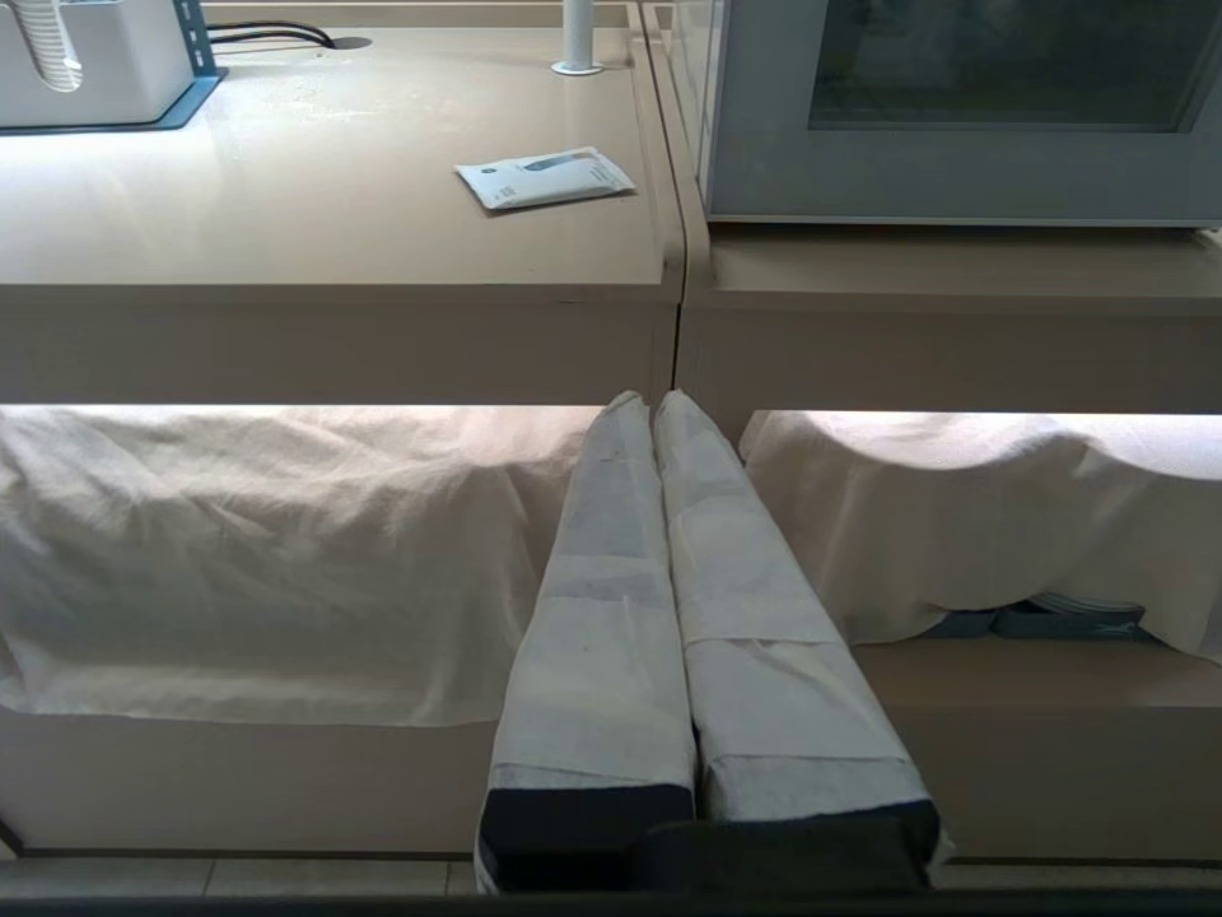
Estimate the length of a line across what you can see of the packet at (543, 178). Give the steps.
True span ≈ 12.1 cm
Edges: (473, 189), (619, 168)
Apparent span = √((619 − 473)² + (189 − 168)²) = 148 px
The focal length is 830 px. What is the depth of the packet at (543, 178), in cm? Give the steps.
Distance = focal length × true span / apparent span = 830 × 12.1 / 148 = 67.9 cm
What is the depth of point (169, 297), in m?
0.55
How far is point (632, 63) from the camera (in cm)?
91.7
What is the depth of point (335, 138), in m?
0.75
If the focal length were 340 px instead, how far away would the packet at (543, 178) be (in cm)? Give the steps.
Distance = focal length × true span / apparent span = 340 × 12.1 / 148 = 27.8 cm
